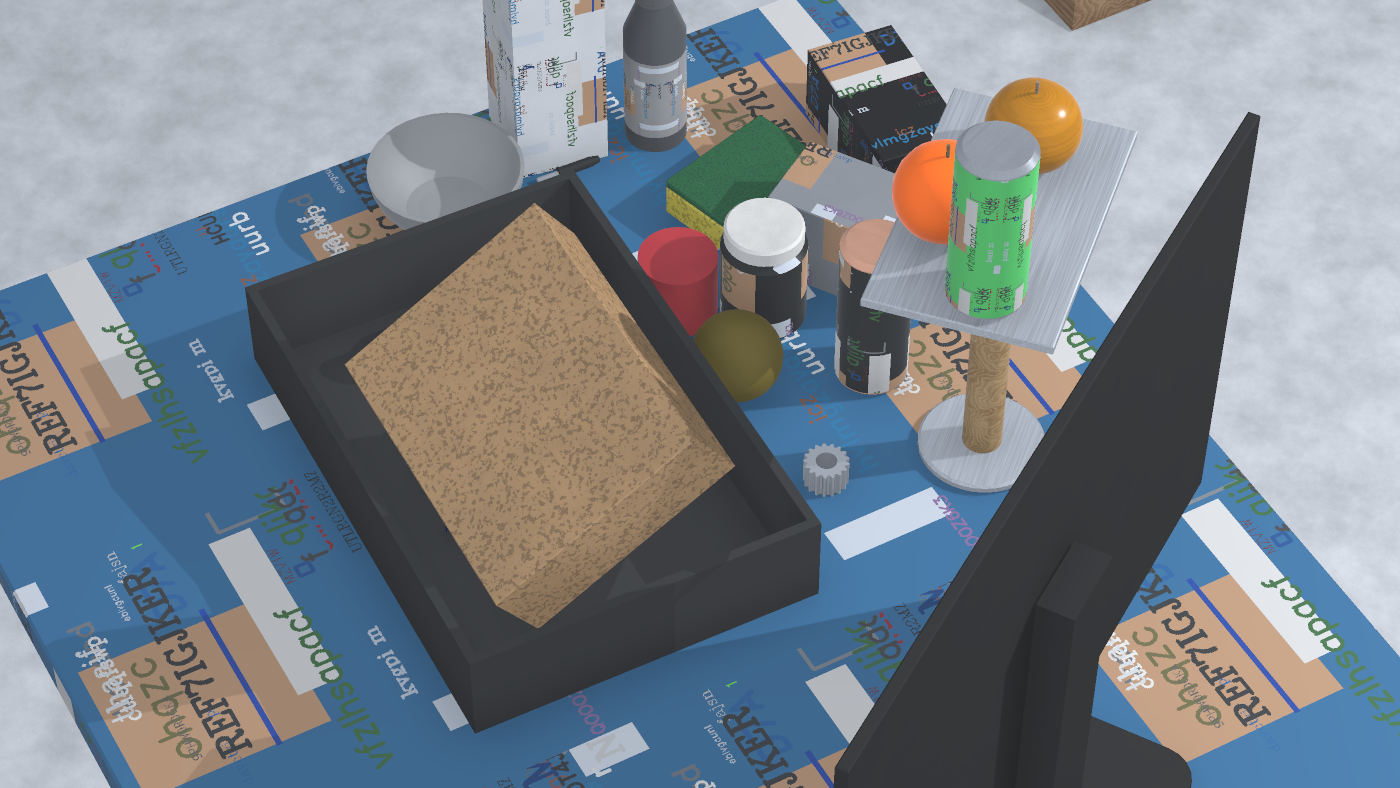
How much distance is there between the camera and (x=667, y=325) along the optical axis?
2548 mm

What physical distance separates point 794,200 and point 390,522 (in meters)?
0.411

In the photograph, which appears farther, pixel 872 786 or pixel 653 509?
pixel 653 509

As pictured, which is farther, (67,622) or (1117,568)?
(67,622)

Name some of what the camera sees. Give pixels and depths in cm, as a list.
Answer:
- plug (572, 166): 274.2 cm
- can (991, 219): 225.1 cm

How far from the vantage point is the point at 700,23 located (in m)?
4.109

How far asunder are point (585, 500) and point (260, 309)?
329 mm

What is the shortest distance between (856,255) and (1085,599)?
0.461 metres

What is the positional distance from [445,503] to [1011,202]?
443mm

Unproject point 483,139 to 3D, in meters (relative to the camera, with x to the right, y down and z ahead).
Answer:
(-0.164, -0.193, 2.728)

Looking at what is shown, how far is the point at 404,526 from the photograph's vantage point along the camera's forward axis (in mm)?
2510

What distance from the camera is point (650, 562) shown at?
2489 mm

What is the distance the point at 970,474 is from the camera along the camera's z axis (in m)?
2.536

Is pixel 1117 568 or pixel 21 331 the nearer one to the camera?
pixel 1117 568

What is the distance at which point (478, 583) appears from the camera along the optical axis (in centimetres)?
247.7

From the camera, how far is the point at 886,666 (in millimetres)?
2433

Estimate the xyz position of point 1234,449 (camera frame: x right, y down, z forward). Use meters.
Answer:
(0.546, 0.057, 3.681)

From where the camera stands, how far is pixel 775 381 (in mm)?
2575
